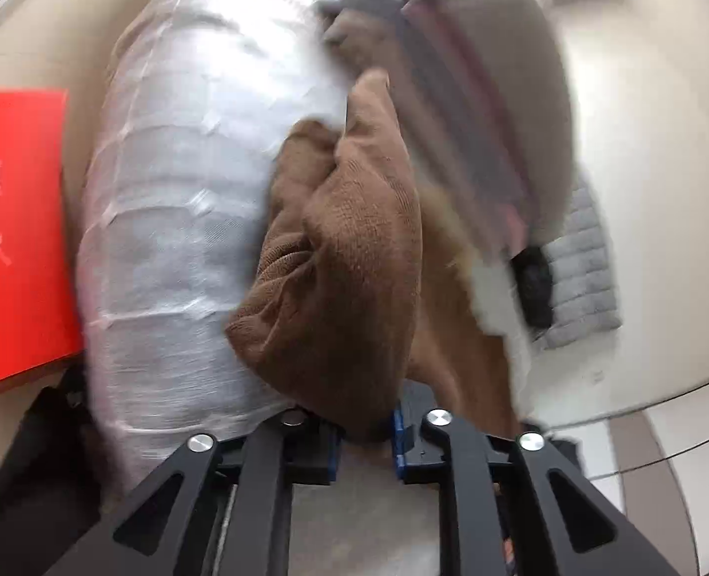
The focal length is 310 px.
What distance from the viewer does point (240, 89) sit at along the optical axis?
244mm

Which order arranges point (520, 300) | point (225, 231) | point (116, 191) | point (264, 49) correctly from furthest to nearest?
1. point (520, 300)
2. point (264, 49)
3. point (225, 231)
4. point (116, 191)

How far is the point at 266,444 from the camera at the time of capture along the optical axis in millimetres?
68

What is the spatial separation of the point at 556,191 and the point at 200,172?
87.7cm

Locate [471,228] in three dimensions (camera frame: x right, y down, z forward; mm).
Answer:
(346, -175, 851)

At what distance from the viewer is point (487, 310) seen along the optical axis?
2.708ft

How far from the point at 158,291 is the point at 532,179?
857 millimetres

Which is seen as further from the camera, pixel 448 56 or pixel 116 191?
pixel 448 56

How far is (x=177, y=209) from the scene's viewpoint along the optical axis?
17.3cm

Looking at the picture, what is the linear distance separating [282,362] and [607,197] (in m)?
2.311

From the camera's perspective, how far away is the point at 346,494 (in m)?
0.213

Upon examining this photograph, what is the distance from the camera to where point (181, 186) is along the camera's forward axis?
177 millimetres

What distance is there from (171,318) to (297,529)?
174 mm

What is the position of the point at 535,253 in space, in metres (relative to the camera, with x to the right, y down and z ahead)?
(0.898, -0.166, 1.334)

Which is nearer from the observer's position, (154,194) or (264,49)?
(154,194)

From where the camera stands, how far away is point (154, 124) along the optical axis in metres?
0.165

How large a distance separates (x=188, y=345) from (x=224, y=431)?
5.7 centimetres

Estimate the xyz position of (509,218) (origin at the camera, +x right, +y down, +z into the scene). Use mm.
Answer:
(468, -210, 829)

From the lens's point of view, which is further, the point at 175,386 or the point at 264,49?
the point at 264,49

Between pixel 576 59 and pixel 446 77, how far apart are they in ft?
7.107

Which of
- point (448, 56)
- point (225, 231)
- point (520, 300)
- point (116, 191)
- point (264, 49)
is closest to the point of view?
point (116, 191)

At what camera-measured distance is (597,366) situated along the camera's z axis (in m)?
1.599

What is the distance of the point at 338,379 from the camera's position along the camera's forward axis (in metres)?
0.080
